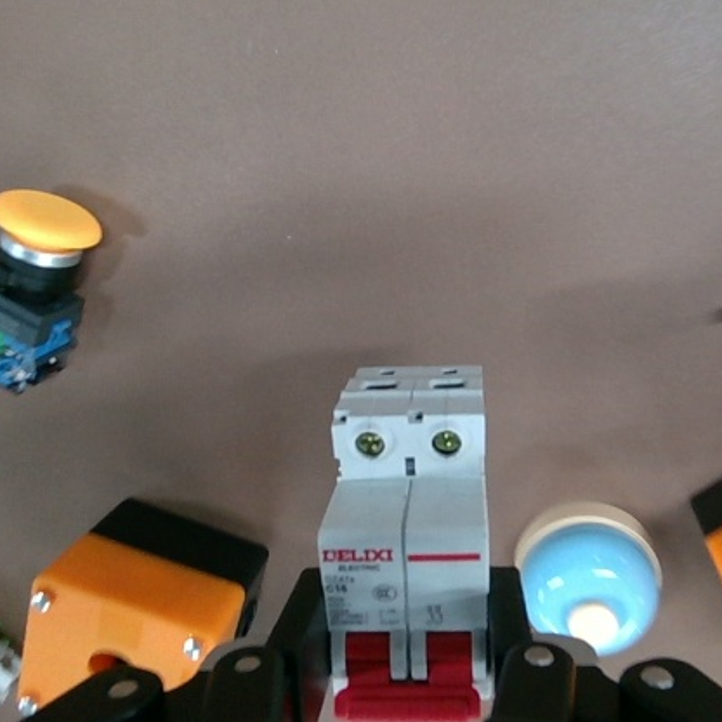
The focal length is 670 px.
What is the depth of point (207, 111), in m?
0.26
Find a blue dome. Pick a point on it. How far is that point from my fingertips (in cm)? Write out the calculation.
Where the fingertips would meet: pixel (409, 603), depth ≈ 16.4 cm
Blue dome: pixel (590, 573), depth ≈ 26.8 cm
Ahead = object depth - fingertip depth = 26.8 - 16.4 = 10.4 cm
Right of the fingertips ≈ 6.6 cm
Down from the fingertips ≈ 2.6 cm
Straight-line distance = sqrt(ahead^2 + right^2 + down^2) = sqrt(10.4^2 + 6.6^2 + 2.6^2) = 12.6 cm
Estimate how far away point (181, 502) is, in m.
0.32
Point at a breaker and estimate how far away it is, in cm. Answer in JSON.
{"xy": [406, 512], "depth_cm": 14.5}
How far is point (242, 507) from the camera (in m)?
0.32
